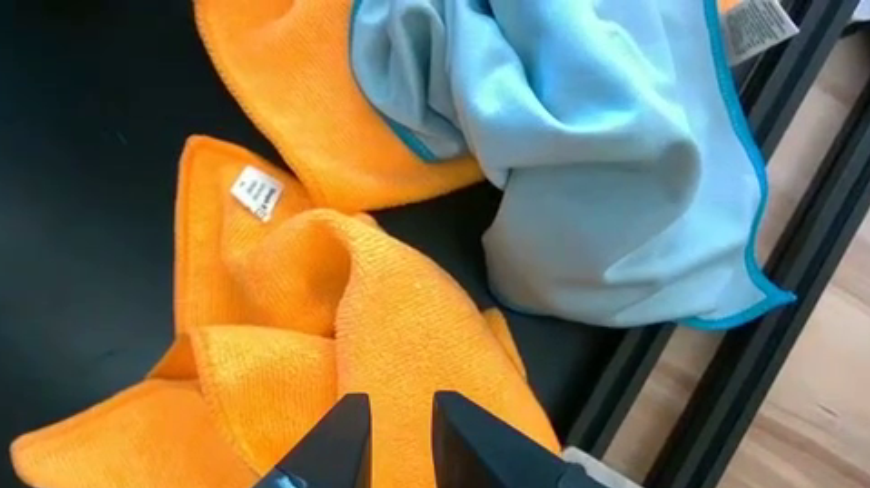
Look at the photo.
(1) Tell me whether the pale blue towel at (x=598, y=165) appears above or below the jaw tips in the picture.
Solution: above
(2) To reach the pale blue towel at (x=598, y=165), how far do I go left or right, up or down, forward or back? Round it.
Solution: 7 cm to the right / 4 cm up / 12 cm forward
